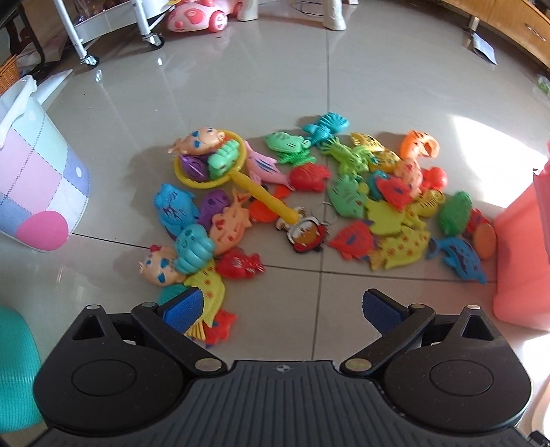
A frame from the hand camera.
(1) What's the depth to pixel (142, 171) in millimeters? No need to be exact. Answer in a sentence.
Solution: It's roughly 300 millimetres from the lens.
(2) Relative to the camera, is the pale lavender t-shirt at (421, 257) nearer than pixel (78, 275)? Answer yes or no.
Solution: There isn't a pale lavender t-shirt in this view.
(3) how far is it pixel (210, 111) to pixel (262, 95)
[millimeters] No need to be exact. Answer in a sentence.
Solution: I'd say 81 millimetres.
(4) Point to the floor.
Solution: (361, 83)
